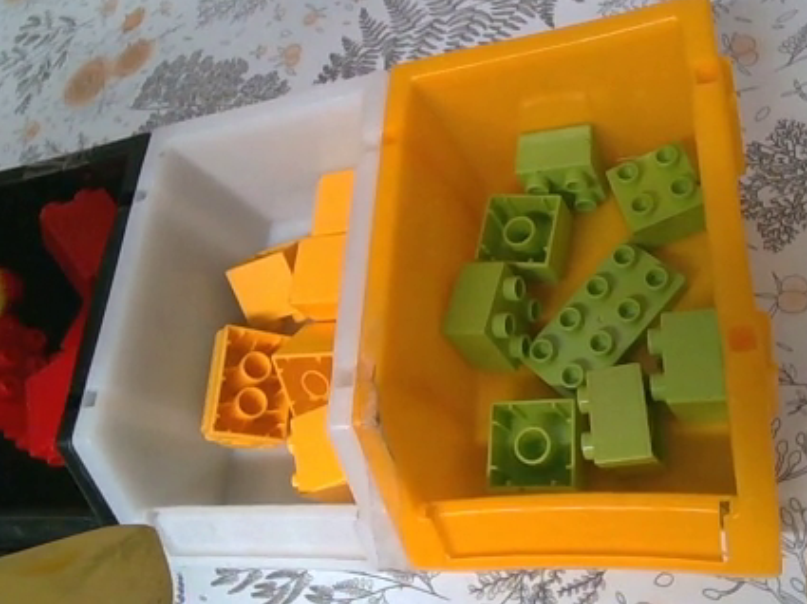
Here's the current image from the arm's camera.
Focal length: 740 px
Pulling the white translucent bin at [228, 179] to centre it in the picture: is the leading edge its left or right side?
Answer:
Right
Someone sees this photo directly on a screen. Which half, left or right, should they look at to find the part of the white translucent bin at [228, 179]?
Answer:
Left
